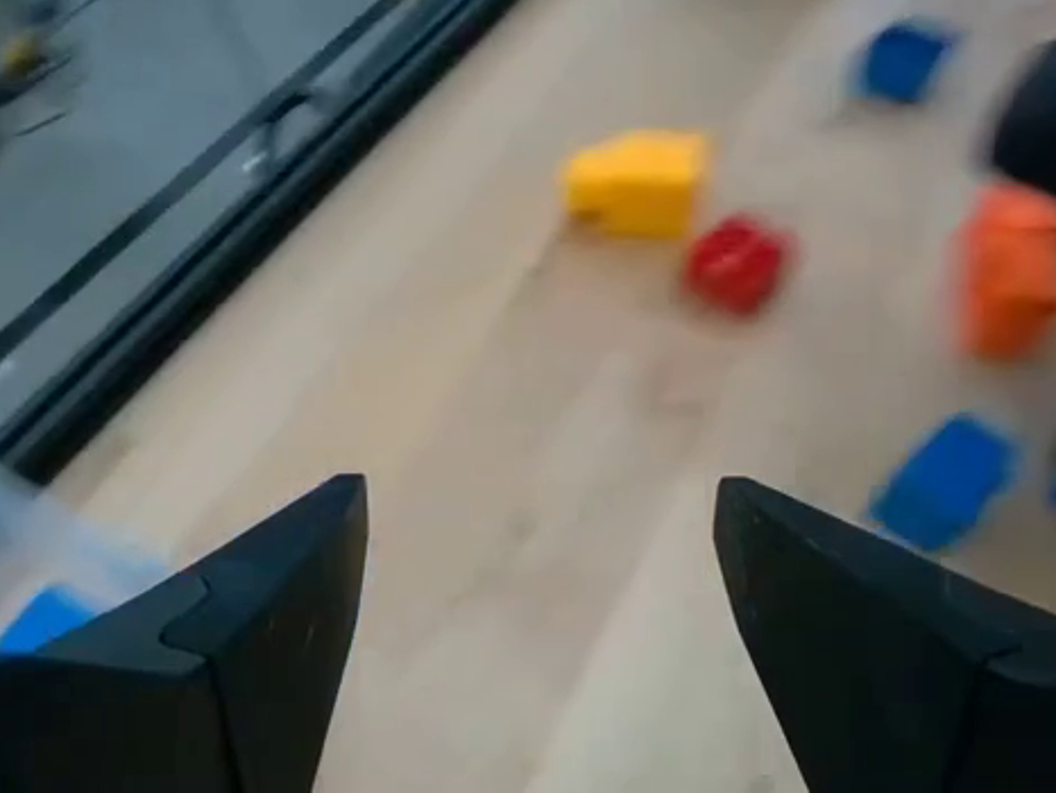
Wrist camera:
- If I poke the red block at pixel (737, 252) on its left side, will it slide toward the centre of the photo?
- No
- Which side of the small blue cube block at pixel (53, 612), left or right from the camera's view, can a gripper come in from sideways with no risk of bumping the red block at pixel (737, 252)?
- Left
